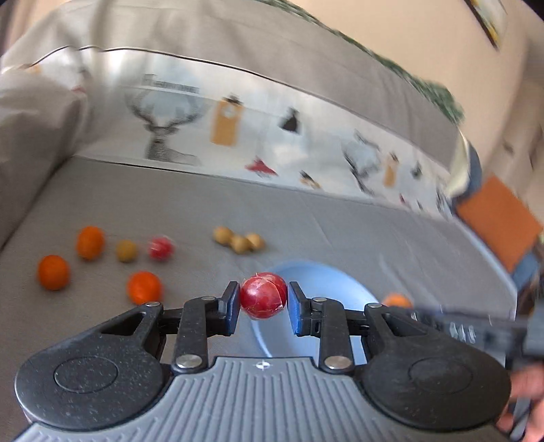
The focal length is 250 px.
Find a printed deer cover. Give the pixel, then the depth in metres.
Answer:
[163, 136], 0.530 metres

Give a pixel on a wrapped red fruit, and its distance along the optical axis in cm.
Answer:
[264, 294], 13.9 cm

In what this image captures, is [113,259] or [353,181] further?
[353,181]

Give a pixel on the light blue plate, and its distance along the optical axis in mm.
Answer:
(326, 279), 366 mm

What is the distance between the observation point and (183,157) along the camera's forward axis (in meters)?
0.535

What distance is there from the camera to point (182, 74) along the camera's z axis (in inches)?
19.37

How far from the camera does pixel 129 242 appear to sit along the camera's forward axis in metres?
0.284

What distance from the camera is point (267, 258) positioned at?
38.5cm

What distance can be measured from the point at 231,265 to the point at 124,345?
0.289 m

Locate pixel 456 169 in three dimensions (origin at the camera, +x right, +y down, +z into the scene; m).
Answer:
(1.014, -0.301, 1.041)

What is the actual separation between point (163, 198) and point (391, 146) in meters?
0.775

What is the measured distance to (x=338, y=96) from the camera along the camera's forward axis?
65.0 centimetres

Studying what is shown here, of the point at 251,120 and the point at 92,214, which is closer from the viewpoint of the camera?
the point at 92,214

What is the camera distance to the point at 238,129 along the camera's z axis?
60.0cm

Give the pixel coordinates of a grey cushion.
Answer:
(31, 129)

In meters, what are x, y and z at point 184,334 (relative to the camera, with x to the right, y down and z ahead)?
(-0.026, 0.035, 0.073)

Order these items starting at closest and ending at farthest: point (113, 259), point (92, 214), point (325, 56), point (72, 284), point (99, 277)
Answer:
point (72, 284) → point (99, 277) → point (113, 259) → point (92, 214) → point (325, 56)

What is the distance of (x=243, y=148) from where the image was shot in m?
0.621

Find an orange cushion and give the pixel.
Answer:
(496,224)

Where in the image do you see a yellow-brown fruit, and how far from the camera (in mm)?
(126, 251), 276 mm

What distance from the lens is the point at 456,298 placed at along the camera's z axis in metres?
0.472

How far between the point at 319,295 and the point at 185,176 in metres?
0.344

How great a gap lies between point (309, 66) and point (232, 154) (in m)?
0.329
